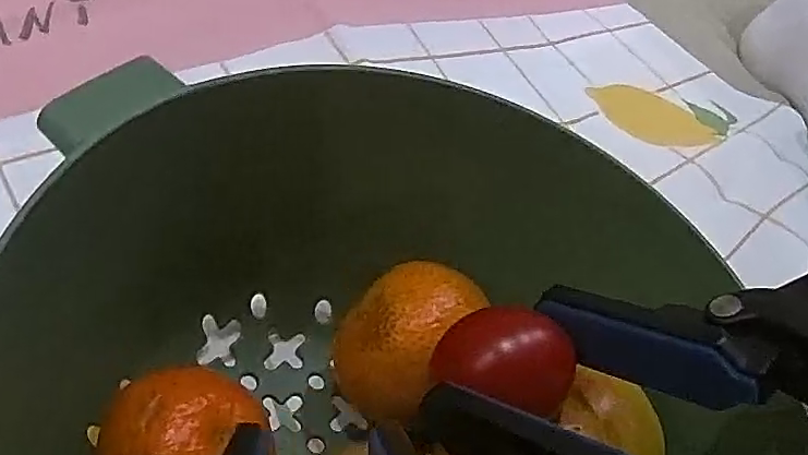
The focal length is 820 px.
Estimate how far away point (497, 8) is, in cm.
40.3
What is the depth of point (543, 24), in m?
0.411
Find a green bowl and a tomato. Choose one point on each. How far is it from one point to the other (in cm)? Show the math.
Green bowl: pixel (244, 204), depth: about 21.1 cm
Tomato: pixel (505, 351), depth: about 16.9 cm
Gap in the image plane: about 6.8 cm
Depth gap = 21.1 - 16.9 = 4.2 cm
Distance = sqrt(gap in the image plane^2 + depth gap^2) = sqrt(6.8^2 + 4.2^2) = 8.0 cm
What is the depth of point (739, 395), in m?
0.145
